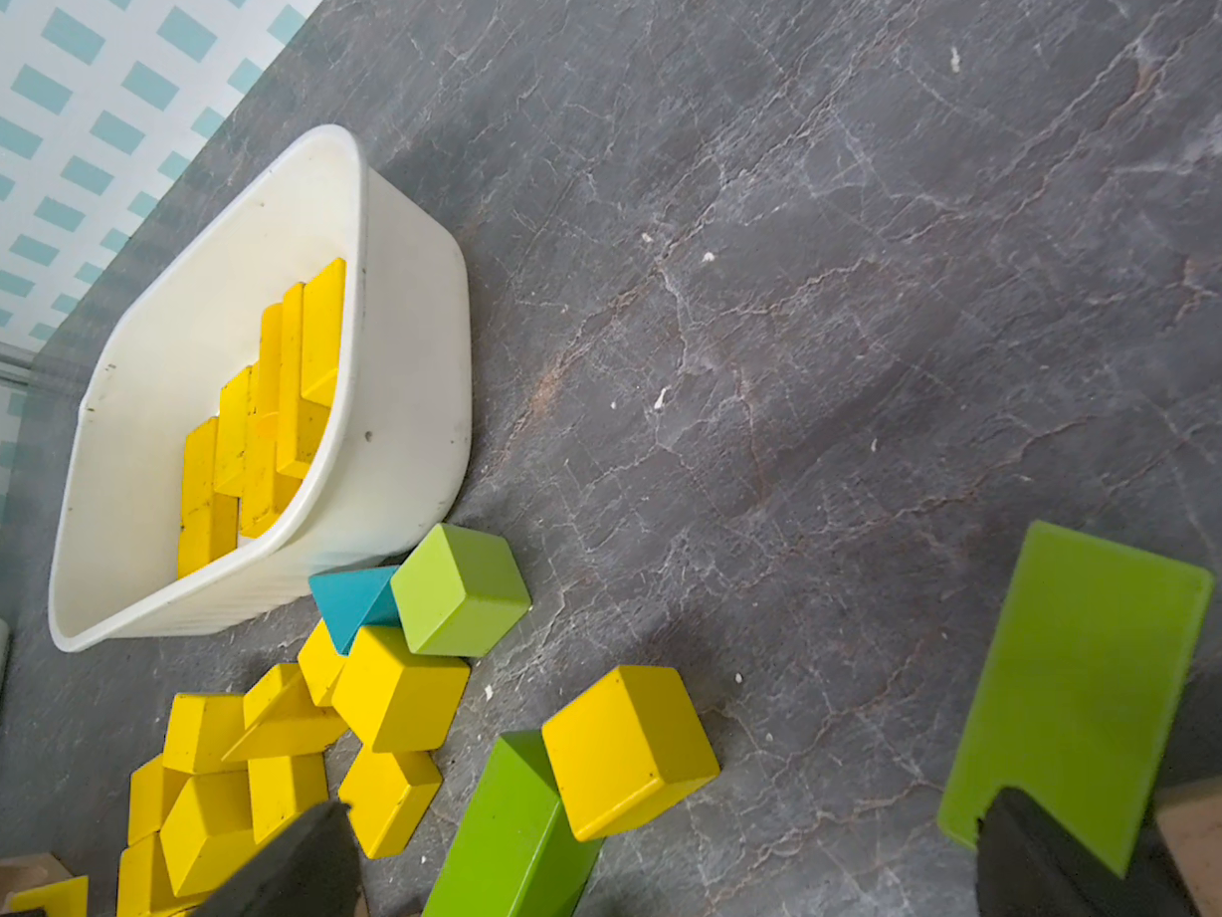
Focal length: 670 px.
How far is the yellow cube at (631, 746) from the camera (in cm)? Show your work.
True span ~ 4.0 cm
Edge pixels: (555, 780), (697, 717)
Apparent span = sqrt((697 - 555)**2 + (780 - 717)**2) = 155 px
Distance = focal length * true span / apparent span = 670 * 4.0 / 155 = 17.3 cm
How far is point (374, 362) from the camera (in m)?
0.22
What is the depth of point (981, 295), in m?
0.17
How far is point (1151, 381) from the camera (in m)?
0.15
